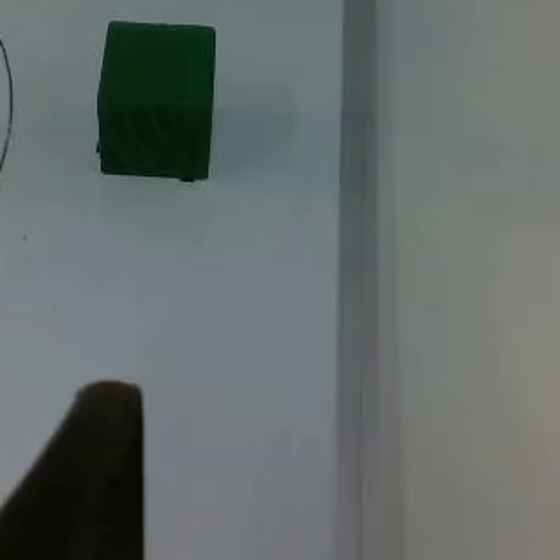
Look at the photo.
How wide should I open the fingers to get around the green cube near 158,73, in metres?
0.048 metres
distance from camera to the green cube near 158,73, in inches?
18.0 inches
